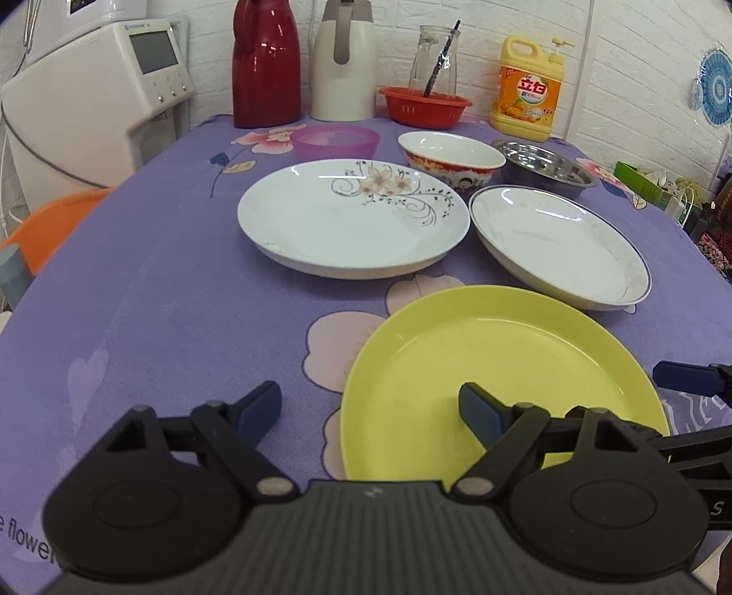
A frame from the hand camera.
Looking at this photo, would you say pixel (157,74) is nearer to the camera than pixel (424,451)?
A. No
B. Yes
A
Is pixel (612,445) less than 30 millimeters out from the lens?
A. Yes
B. No
B
Quick one: depth of pixel (312,62)?
A. 511 millimeters
B. 250 millimeters
C. 1045 millimeters
D. 2137 millimeters
A
Which lies at the greater depth: pixel (653,265) or pixel (269,365)?
A. pixel (653,265)
B. pixel (269,365)
A
